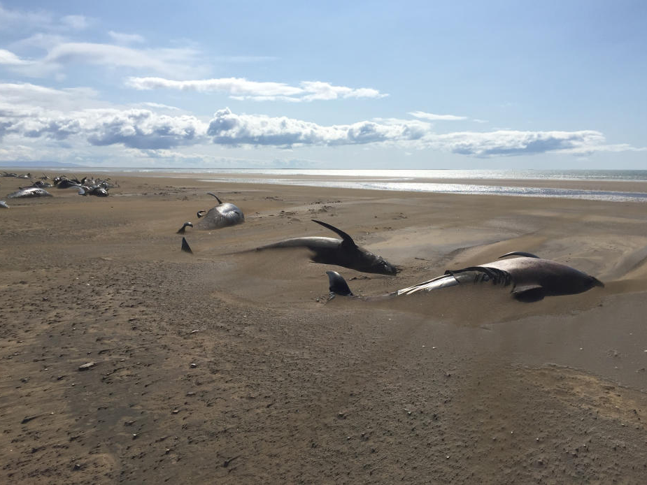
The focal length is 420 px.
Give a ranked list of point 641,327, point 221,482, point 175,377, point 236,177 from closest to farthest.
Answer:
point 221,482, point 175,377, point 641,327, point 236,177

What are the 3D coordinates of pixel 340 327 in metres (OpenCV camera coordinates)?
(0.19, 0.93, 4.64)

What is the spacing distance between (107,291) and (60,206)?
1393 centimetres

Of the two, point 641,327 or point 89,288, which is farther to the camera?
point 89,288

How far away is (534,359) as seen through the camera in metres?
3.77

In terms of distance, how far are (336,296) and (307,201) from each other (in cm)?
1534

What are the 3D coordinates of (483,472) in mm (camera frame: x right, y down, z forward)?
(917, 1315, 2413)

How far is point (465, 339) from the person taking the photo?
4.26 metres

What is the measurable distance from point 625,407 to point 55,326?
5.28m

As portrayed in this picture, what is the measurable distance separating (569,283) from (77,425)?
5.77 meters

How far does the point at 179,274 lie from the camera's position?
6952 millimetres

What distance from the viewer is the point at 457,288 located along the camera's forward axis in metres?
5.54

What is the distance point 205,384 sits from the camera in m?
3.42

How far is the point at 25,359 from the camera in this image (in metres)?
3.80

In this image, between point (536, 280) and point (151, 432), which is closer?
point (151, 432)

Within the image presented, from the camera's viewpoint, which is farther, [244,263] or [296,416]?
[244,263]

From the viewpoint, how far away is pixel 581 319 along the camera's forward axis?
15.3ft

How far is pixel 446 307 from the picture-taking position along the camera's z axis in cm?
513

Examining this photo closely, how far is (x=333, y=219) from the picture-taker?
1394 cm

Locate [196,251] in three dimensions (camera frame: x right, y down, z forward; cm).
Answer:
(-271, 19, 907)

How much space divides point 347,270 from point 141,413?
190 inches

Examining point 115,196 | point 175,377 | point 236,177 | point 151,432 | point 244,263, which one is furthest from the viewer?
point 236,177

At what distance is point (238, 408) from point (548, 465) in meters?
2.02
